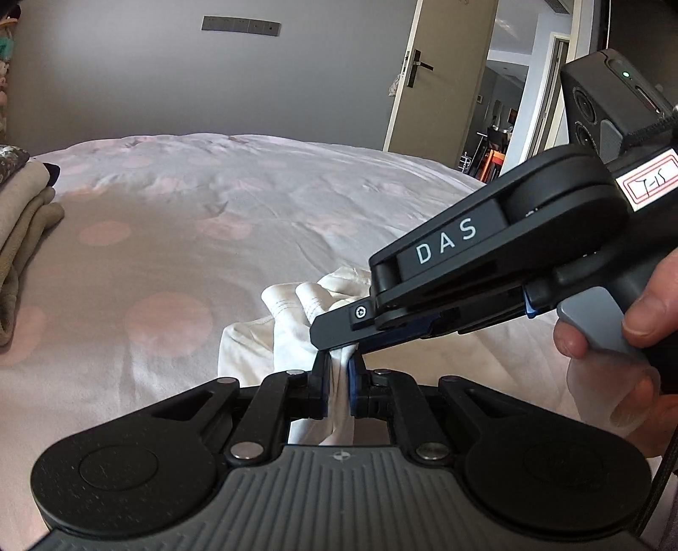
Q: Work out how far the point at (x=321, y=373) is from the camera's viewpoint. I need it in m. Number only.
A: 0.114
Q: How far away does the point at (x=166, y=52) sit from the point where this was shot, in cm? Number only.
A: 111.5
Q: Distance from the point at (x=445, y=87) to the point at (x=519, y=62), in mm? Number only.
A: 3852
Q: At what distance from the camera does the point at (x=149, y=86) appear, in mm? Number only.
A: 1172
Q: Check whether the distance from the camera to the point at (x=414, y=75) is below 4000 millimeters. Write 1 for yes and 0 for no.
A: 1
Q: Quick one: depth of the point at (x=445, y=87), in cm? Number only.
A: 172.9
